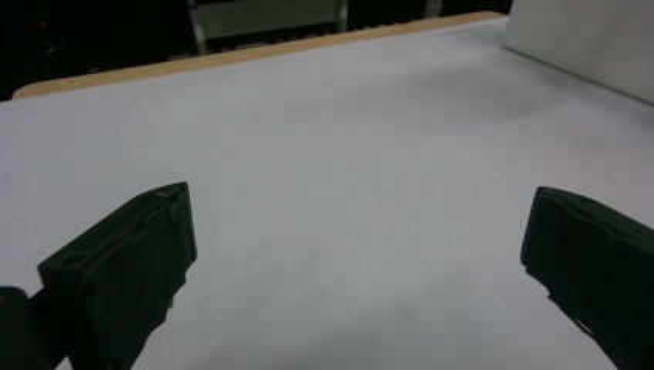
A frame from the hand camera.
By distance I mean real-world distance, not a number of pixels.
Input: Let me check the distance from the spot at (34, 70) to the spot at (565, 272).
Output: 58.9 inches
Input: How far is the spot at (324, 276) located from the spot at (33, 284)?
Output: 5.9 inches
Input: What depth would a depth sensor at the camera report for the spot at (324, 276)?
Output: 7.1 inches
